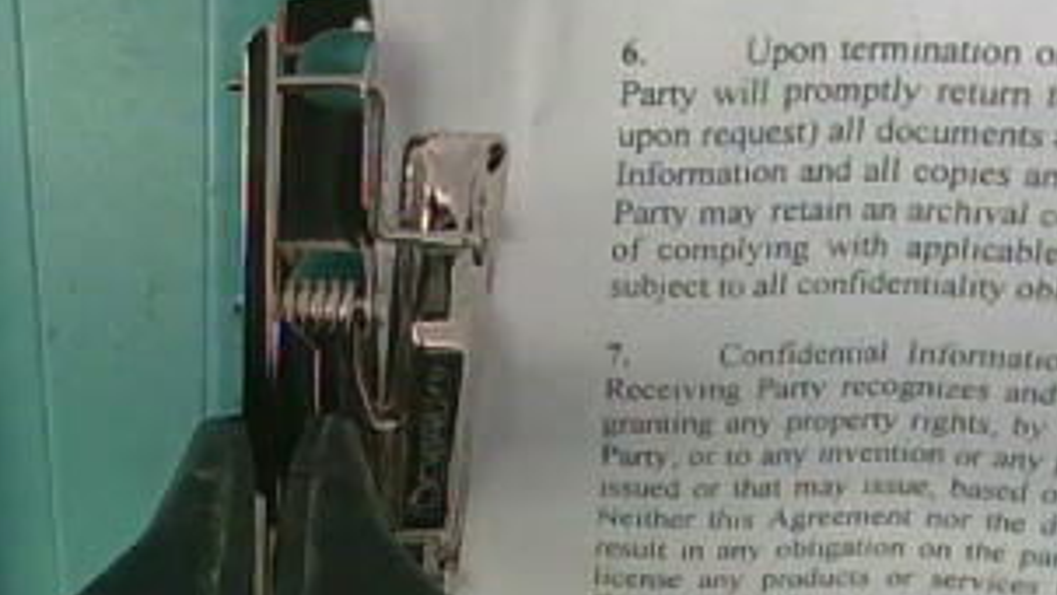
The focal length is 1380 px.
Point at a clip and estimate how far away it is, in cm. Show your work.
Position in the image: (369, 264)
Opposite edges: (245, 290), (486, 287)
Size in the image = sqrt((486 - 245)**2 + (290 - 287)**2) = 241 px
Real size ~ 2.7 cm
Distance = focal length * real size / size in the image = 1380 * 2.7 / 241 = 15.5 cm
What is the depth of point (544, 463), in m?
0.18
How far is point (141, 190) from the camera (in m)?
0.17
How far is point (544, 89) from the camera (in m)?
0.16
